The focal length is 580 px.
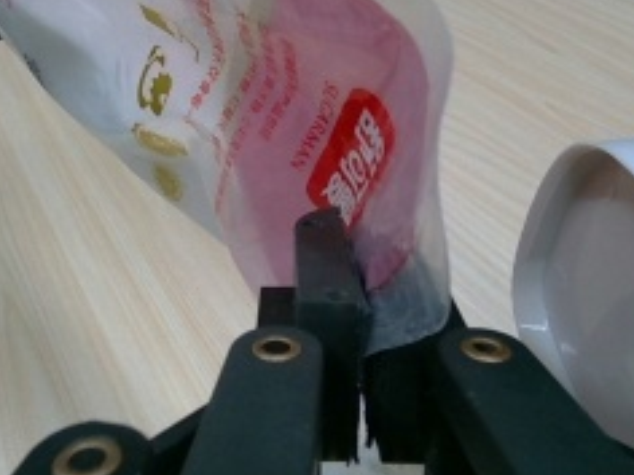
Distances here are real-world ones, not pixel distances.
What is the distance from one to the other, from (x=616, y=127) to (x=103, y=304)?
338mm

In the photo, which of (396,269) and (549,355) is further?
(549,355)

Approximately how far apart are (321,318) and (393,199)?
25 millimetres

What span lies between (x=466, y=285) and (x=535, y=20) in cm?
27.7

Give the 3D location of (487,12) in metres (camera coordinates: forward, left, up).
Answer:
(0.484, -0.142, 0.188)

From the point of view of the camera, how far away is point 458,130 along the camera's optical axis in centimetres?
39.1

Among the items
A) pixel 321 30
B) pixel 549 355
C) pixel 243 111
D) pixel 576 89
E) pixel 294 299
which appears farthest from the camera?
pixel 576 89

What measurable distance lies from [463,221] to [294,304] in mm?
270

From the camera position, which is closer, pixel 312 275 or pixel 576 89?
pixel 312 275

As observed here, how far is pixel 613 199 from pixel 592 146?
14 mm

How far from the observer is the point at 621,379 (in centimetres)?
13.5

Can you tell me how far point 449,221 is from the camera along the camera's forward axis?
341mm

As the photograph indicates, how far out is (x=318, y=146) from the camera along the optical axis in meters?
0.12

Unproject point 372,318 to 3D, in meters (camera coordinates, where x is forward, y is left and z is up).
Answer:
(0.086, -0.008, -0.012)

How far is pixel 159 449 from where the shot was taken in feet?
0.22

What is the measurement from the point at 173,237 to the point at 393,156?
27.1cm

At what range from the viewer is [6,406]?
28.4cm

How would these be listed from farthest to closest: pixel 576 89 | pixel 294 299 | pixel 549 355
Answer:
pixel 576 89 → pixel 549 355 → pixel 294 299

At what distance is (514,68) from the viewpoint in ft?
1.42

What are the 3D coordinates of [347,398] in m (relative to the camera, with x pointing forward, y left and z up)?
(0.083, -0.004, -0.023)

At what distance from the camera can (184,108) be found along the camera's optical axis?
0.16m

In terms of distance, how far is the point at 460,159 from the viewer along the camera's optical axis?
373 millimetres

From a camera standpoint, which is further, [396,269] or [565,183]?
[565,183]
